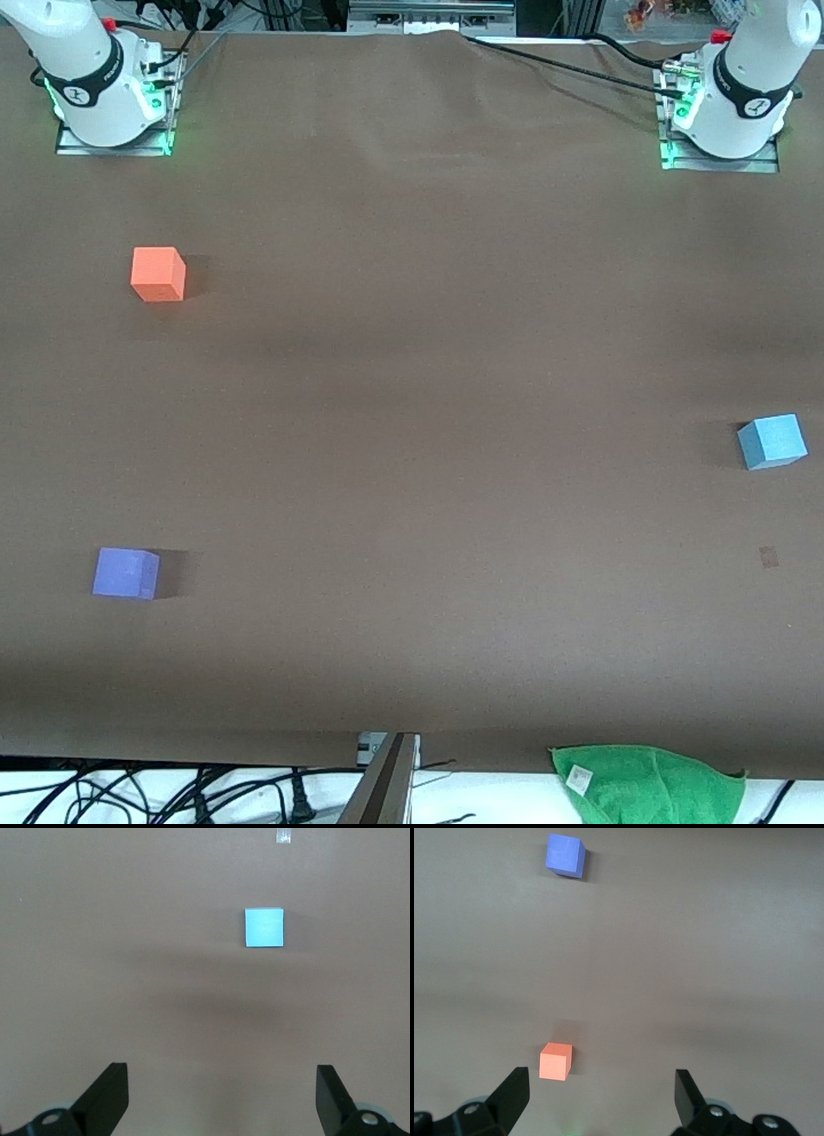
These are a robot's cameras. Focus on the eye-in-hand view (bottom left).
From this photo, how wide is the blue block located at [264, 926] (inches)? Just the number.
2.4
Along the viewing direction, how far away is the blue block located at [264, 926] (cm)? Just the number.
52.2
